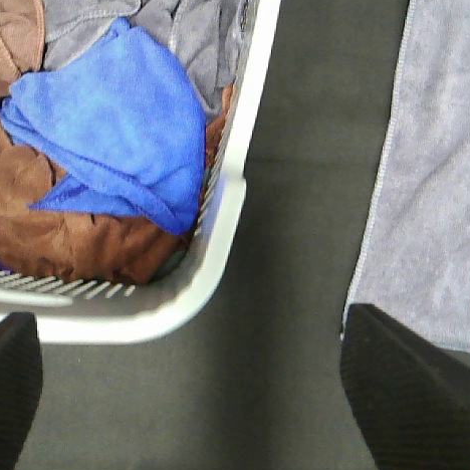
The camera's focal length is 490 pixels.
What planar move lines the claw up with the blue cloth at (114,125), no forward motion? In meters, please. Digits only. Count right and up as positive.
(-0.048, +0.006)
Along the approach direction, how far must the gripper still advance to reach the blue cloth at (114,125)? In meters, please. Digits only.
0.252
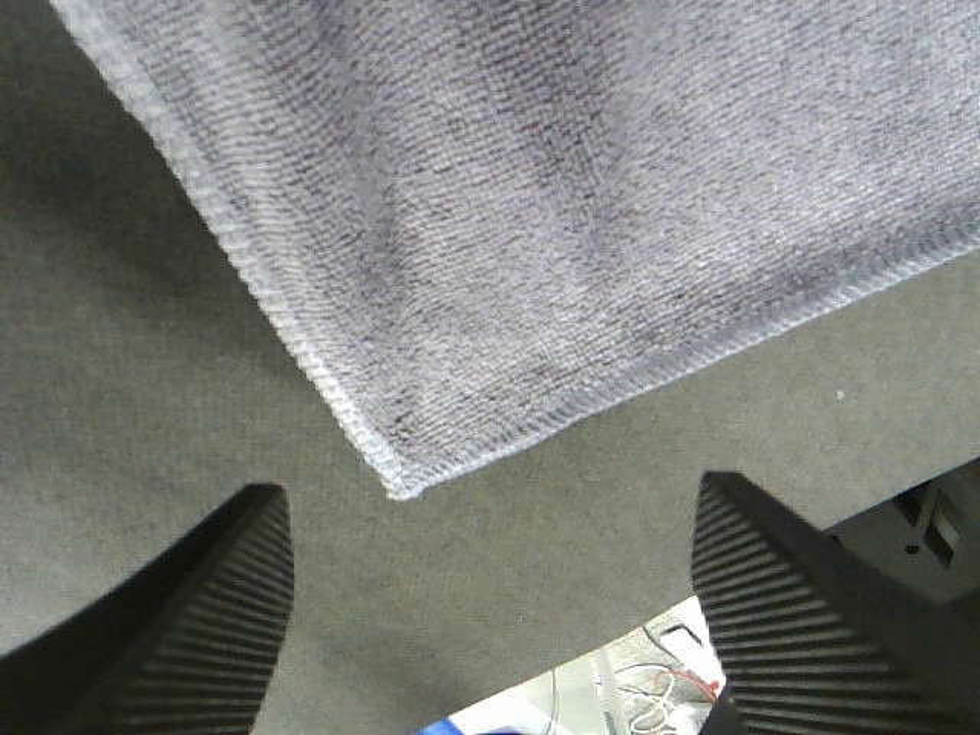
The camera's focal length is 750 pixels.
What planar move lines the claw up with the covering at (414,345), no forward motion? In meters, please. Digits only. Use signs: + is right and up.
(-0.014, +0.018)
Along the approach direction, how far must the gripper still advance to reach the towel at (582,201)? In meters, please. Digits only.
0.030
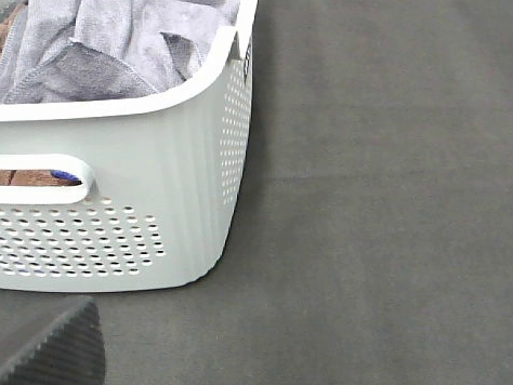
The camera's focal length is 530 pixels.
What planar move lines the claw up with the crumpled grey-lavender terry towel at (116,29), no forward motion? In meters, please. Digits only. Count right and up as positive.
(-0.168, +0.034)
Along the approach direction, how far must the gripper still advance to reach the pale grey perforated plastic basket at (126,212)? In meters, please. Digits only.
0.185
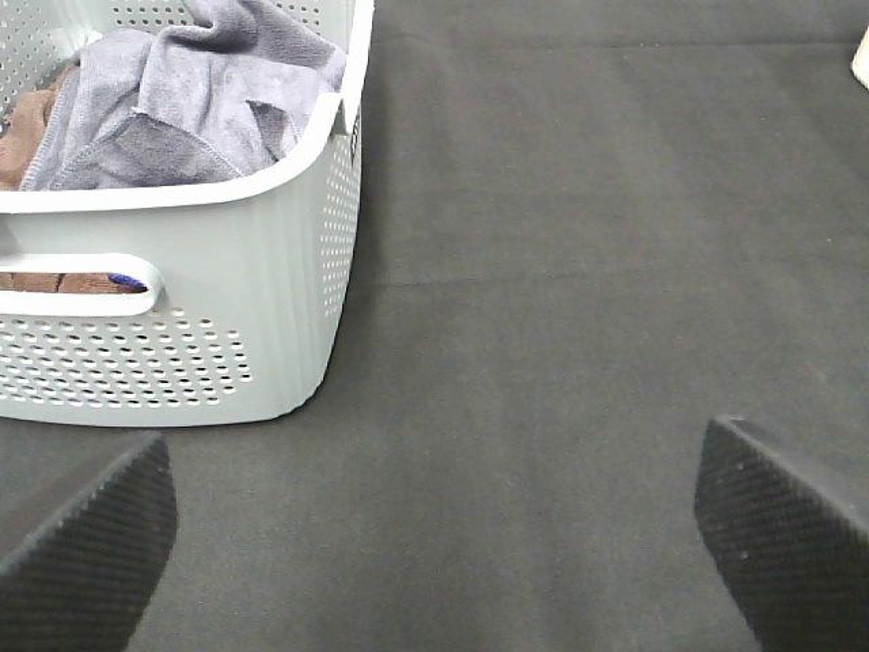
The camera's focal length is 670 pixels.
What planar move lines the claw up with the grey-lavender towel at (205,95), no forward motion? In meters, please. Digits only. Use signs: + is right and up.
(-0.158, +0.035)
Along the approach direction, how far must the gripper still advance to reach the basket at (246,272)? In meters, please. Digits only.
0.171
